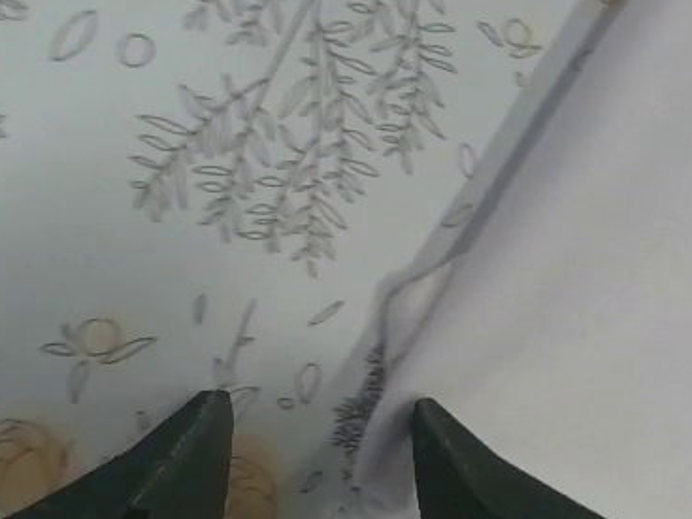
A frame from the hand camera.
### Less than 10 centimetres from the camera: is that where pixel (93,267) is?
No.

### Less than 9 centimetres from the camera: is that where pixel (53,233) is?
No.

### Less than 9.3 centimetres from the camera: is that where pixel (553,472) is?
No.

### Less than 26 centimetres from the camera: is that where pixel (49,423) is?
Yes.

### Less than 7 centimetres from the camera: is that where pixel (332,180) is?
No.

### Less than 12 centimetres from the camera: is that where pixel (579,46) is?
No.

